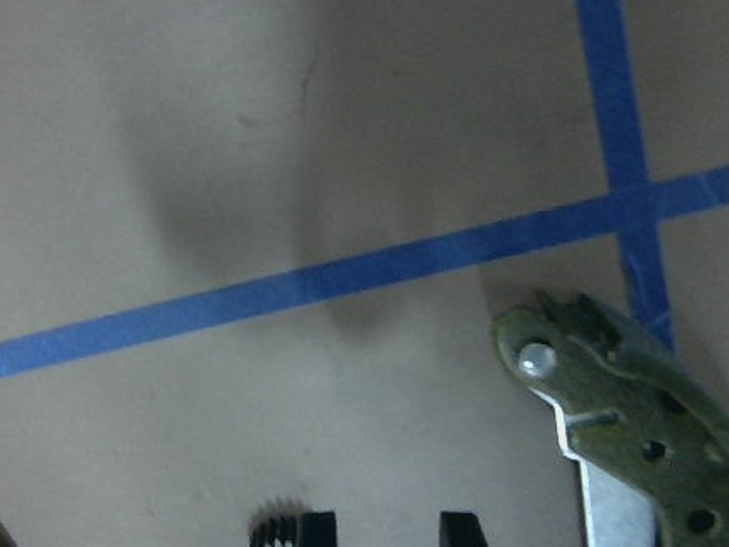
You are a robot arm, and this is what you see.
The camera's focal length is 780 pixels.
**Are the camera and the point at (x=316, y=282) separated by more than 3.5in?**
Yes

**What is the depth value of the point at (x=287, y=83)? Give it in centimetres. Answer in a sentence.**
The distance between the lens and the point at (x=287, y=83) is 17.6cm.

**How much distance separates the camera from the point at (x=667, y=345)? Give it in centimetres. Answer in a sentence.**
The camera is separated from the point at (x=667, y=345) by 19.4cm.

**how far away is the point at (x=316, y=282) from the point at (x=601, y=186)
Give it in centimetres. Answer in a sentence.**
The estimated distance from the point at (x=316, y=282) to the point at (x=601, y=186) is 7.0cm.

